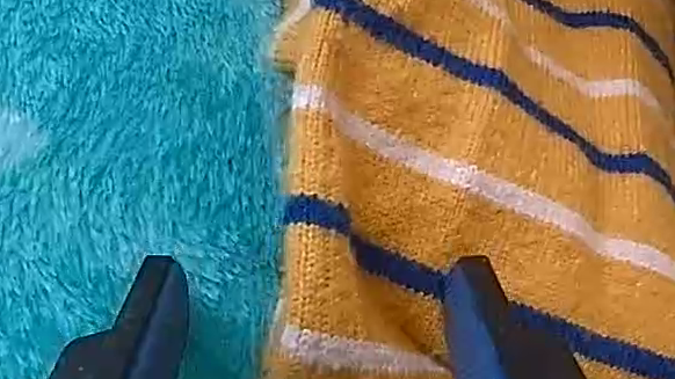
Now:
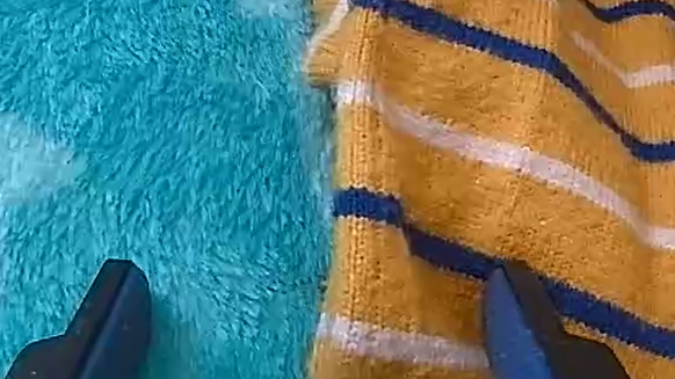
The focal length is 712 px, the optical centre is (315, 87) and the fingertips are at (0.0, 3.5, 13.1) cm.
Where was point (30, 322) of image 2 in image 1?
out of view
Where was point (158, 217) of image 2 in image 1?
[120, 194]
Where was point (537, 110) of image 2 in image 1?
[485, 128]
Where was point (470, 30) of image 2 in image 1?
[424, 44]
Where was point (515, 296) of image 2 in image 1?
[476, 300]
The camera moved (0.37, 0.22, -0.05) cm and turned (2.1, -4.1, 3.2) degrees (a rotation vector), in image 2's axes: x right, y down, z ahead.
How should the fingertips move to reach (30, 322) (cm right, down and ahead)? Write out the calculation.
Match in image 1: out of view, so can't triangulate
Estimated depth ≈ 11.4 cm
Right of the camera ≈ -5.0 cm
Down from the camera ≈ 4.2 cm
Offset = (right, down, depth) - fingertips = (-5.0, 4.2, 11.4) - (0.0, 3.5, 13.1) = (-5.0, 0.7, -1.7) cm
Is that point where the fingertips would close? no
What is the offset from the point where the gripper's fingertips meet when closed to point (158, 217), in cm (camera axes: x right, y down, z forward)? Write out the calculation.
Match in image 1: (120, 194)
Lens distortion: too large to triangulate
Estimated depth ≈ 13.4 cm
Right of the camera = (x - centre x) · depth / focal length = (158 - 315) · 13.4 / 712 = -3.0 cm
Down from the camera = (y - centre y) · depth / focal length = (217 - 87) · 13.4 / 712 = 2.4 cm
Offset = (right, down, depth) - fingertips = (-3.0, 2.4, 13.4) - (0.0, 3.5, 13.1) = (-3.0, -1.1, 0.3) cm
Is that point where the fingertips would close? maybe
